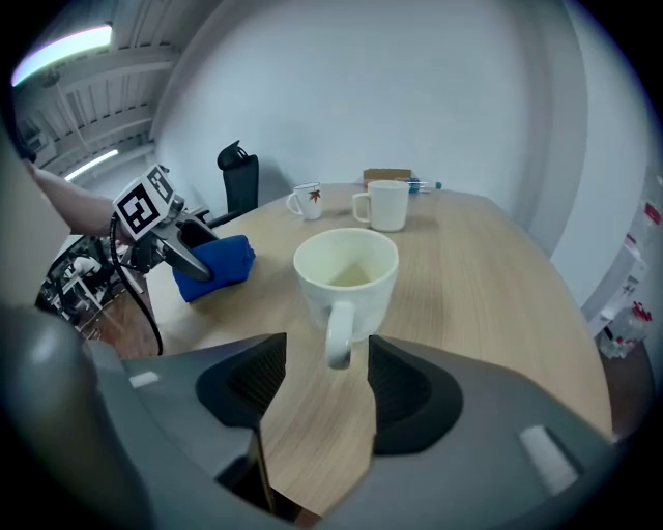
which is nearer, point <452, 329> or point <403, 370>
point <403, 370>
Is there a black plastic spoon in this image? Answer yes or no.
no
